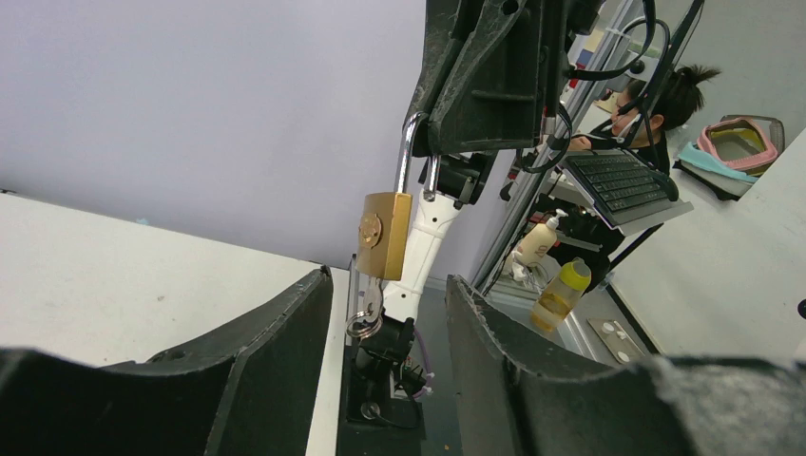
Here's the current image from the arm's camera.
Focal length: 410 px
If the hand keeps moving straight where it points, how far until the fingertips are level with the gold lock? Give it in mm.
7 millimetres.
